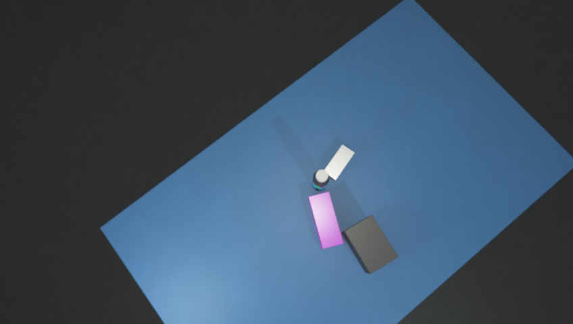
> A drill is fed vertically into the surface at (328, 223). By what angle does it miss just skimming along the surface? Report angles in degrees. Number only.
90
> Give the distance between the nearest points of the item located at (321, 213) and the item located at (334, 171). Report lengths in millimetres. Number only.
37
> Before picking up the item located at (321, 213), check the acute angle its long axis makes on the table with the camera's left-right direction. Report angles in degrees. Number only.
76
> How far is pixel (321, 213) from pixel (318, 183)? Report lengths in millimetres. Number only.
89
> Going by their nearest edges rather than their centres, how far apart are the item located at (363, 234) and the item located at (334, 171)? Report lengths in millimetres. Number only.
125
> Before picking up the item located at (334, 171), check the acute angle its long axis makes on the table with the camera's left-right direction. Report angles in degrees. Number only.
54
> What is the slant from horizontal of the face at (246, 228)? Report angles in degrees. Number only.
0
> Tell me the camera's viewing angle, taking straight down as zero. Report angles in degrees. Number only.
13
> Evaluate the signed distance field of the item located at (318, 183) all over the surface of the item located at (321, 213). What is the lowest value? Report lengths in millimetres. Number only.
11
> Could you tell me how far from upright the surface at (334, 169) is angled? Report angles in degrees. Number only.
90
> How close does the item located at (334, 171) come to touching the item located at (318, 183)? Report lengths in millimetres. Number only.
7
